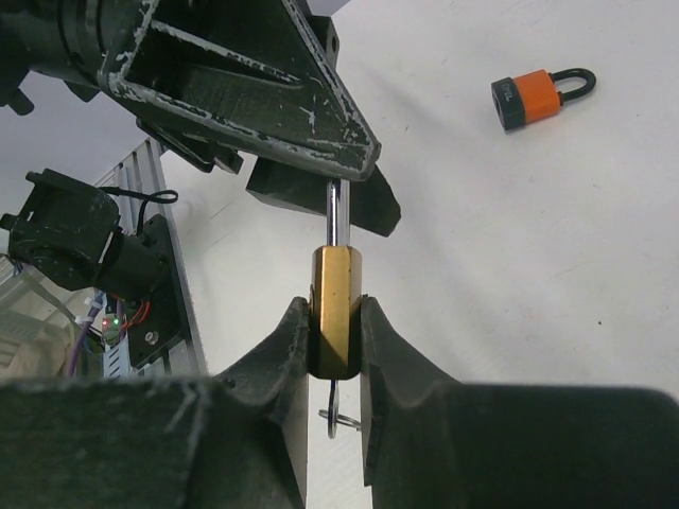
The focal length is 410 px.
The camera sees the brass padlock at 336,286 at a depth of 12.5 cm.
The real-world distance between pixel 112,124 and the brass padlock at 336,286 is approximately 66.1 cm.
Seen from the camera, pixel 224,275 lies at a depth of 41.1 cm.
Relative to the camera, pixel 599,331 sits at a depth of 23.5 cm.
The extra depth of pixel 407,330 over pixel 553,372 is 5.5 cm.
The depth at pixel 119,481 is 2.9 cm.
